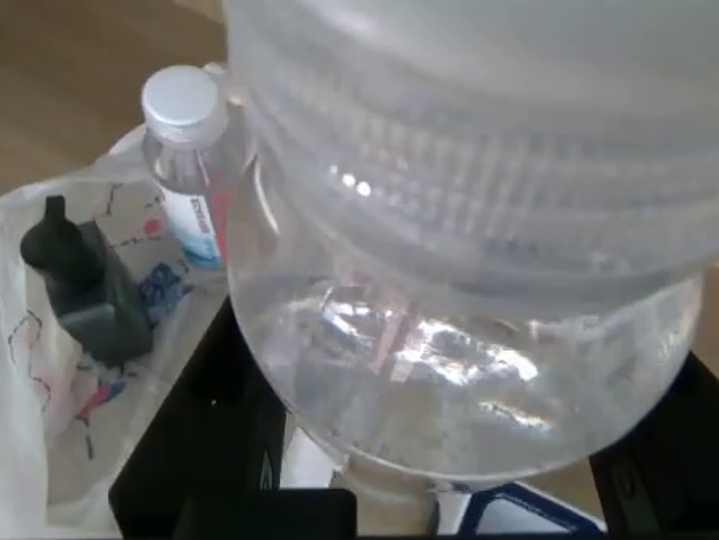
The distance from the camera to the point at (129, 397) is 37 cm.
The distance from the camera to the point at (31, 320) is 34 cm.
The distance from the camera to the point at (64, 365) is 36 cm.
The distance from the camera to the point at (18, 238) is 33 cm.
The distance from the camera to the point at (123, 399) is 37 cm.
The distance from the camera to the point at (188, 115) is 28 cm.
